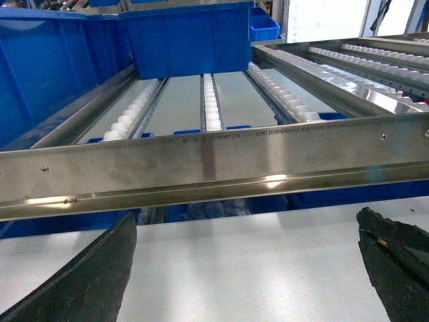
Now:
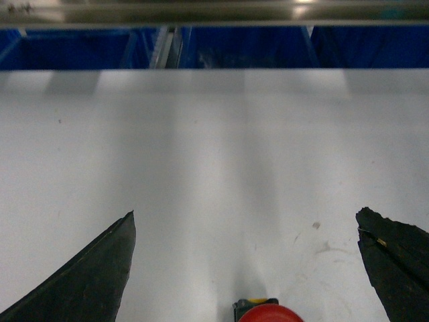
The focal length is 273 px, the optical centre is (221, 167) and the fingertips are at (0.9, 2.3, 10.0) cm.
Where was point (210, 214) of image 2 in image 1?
out of view
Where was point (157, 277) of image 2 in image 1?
out of view
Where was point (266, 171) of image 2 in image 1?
[228, 293]
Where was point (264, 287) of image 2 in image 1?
out of view
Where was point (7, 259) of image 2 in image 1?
out of view
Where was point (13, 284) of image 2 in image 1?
out of view
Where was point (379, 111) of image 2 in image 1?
[302, 239]
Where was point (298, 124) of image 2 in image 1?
[249, 255]
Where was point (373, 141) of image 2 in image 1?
[300, 262]
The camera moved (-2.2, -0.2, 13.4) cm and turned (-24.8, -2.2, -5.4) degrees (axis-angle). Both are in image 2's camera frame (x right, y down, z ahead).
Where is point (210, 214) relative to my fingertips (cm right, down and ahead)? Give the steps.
Same point in image 1: out of view, so can't triangulate
Depth by eye ~ 21.6 cm
Right of the camera = (x - centre x) * depth / focal length = (210 - 221) * 21.6 / 273 = -0.9 cm
Down from the camera = (y - centre y) * depth / focal length = (214 - 167) * 21.6 / 273 = 3.7 cm
From the fingertips = (right, down, depth) - fingertips = (-0.9, 3.7, 21.6) - (0.9, 2.3, 10.0) = (-1.8, 1.4, 11.6) cm
Between the fingers? no
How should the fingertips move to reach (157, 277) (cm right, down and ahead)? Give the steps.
Same point in image 1: out of view, so can't triangulate
Depth by eye ~ 19.5 cm
Right of the camera = (x - centre x) * depth / focal length = (157 - 221) * 19.5 / 273 = -4.6 cm
Down from the camera = (y - centre y) * depth / focal length = (277 - 167) * 19.5 / 273 = 7.9 cm
From the fingertips = (right, down, depth) - fingertips = (-4.6, 7.9, 19.5) - (0.9, 2.3, 10.0) = (-5.5, 5.6, 9.5) cm
Between the fingers? no
